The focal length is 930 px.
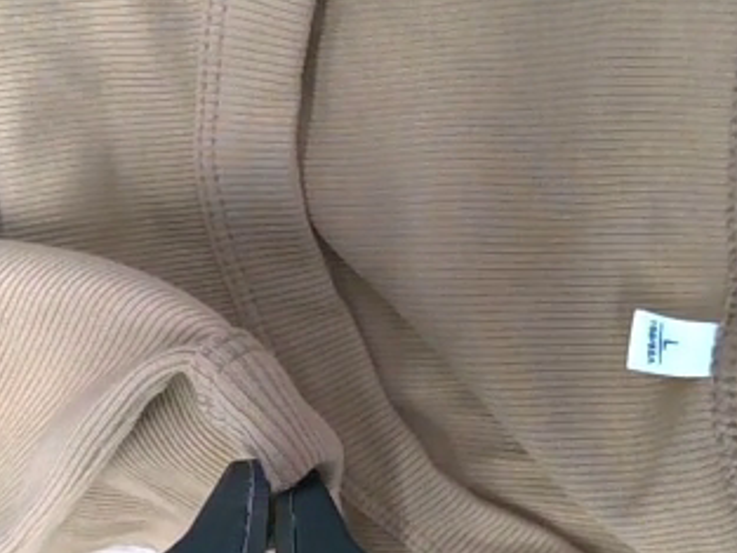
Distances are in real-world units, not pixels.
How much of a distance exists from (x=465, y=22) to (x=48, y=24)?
90mm

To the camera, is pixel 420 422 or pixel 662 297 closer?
pixel 662 297

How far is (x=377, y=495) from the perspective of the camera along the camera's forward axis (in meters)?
0.200

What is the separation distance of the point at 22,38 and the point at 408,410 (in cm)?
11.8

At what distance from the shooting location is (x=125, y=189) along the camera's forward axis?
0.210m

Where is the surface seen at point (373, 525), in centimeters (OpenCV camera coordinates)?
(0.1, 5.5, 20.1)

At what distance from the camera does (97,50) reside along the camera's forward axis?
203mm

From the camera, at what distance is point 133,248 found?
21.1 cm

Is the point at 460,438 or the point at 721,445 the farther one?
the point at 460,438

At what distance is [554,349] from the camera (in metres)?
0.187

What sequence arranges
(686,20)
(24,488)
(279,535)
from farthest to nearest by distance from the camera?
(24,488) > (686,20) > (279,535)

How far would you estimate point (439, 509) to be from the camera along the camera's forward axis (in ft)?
0.649

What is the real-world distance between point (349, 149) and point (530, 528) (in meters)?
0.088

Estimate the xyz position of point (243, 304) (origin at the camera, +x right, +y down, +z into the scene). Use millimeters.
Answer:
(-28, 7, 205)

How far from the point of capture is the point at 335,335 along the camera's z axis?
201 millimetres

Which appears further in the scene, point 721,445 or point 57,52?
point 57,52

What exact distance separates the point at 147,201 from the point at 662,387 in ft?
0.384

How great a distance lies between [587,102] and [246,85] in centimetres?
6.9

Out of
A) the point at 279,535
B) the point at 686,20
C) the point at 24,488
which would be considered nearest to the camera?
the point at 279,535

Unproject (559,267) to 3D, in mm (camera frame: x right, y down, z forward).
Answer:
(37, -1, 184)

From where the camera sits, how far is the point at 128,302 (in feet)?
0.576

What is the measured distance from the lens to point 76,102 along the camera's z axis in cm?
20.6

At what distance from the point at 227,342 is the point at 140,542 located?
2.99 inches
